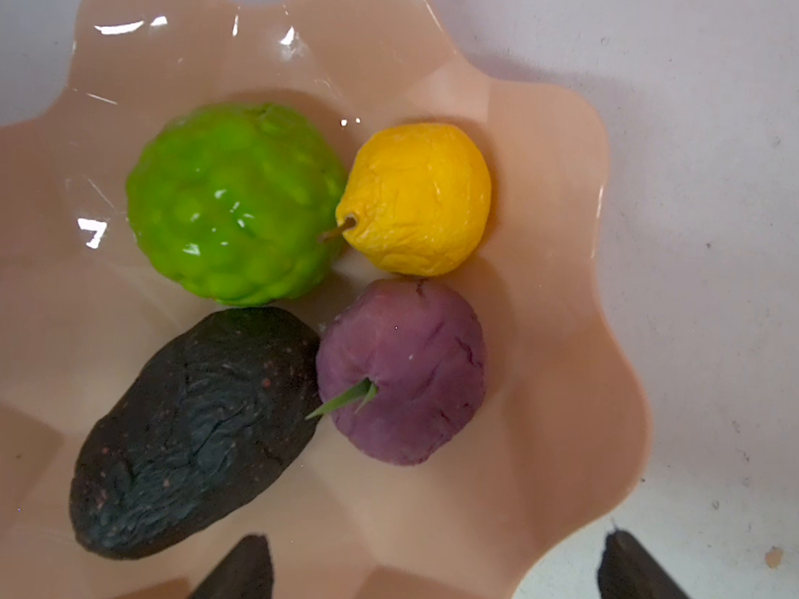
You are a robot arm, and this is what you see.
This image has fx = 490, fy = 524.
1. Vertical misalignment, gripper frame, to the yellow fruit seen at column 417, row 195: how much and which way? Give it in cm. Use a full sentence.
The yellow fruit seen at column 417, row 195 is 4 cm up.
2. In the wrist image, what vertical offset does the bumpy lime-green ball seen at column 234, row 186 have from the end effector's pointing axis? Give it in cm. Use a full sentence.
The bumpy lime-green ball seen at column 234, row 186 is 4 cm up.
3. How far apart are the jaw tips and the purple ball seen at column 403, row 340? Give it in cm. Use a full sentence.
The fingertips are 6 cm from the purple ball seen at column 403, row 340.
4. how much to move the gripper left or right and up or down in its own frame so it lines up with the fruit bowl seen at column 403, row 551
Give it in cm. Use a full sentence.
It's 1 cm left and 6 cm down in the gripper's frame.
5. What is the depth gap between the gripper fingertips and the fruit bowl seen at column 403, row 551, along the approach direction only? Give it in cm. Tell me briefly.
Approx. 5 cm.
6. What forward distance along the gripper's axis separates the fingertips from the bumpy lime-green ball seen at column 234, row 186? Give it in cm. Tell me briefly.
It's 9 cm.
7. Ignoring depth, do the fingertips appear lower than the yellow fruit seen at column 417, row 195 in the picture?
Yes.
